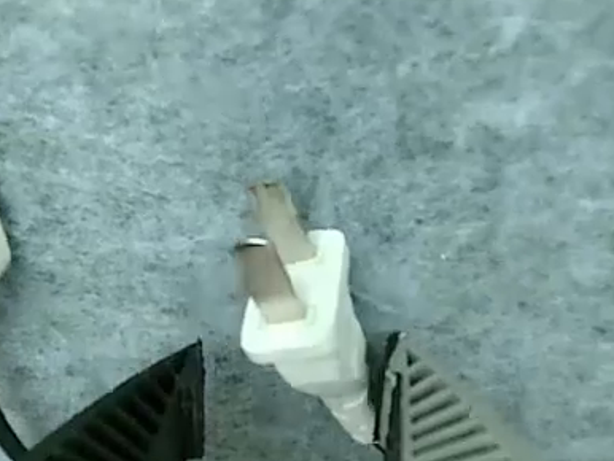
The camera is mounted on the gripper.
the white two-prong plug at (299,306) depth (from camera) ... 10.5 centimeters
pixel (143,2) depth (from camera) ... 9.6 centimeters
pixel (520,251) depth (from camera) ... 11.7 centimeters
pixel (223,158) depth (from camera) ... 10.9 centimeters
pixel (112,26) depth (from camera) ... 9.8 centimeters
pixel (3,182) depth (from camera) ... 11.0 centimeters
